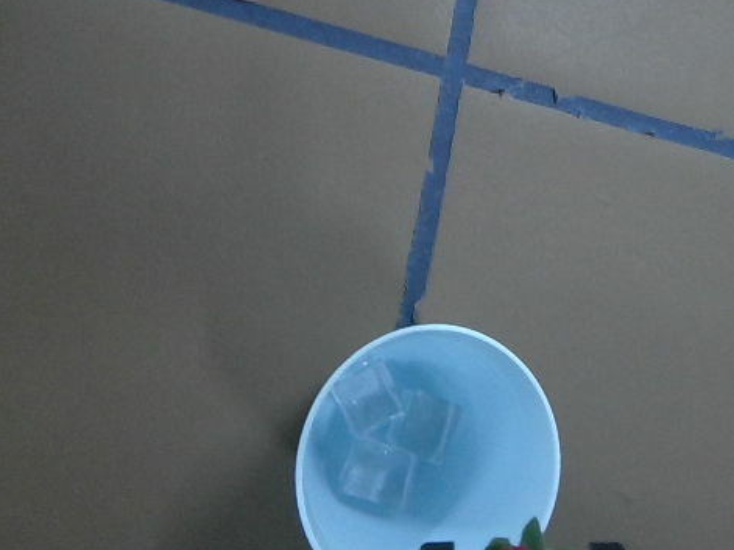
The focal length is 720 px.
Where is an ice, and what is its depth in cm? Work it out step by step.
Position in the image: (419, 430)
Opposite edges: (412, 452), (436, 396)
Size in the image = √((436 - 412)² + (452 - 396)²) = 61 px
Actual size ≈ 2.2 cm
Depth = focal length × actual size / size in the image = 720 × 2.2 / 61 = 26.0 cm
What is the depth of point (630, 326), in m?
0.323
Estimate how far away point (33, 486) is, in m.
0.247
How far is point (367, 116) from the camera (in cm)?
30.3
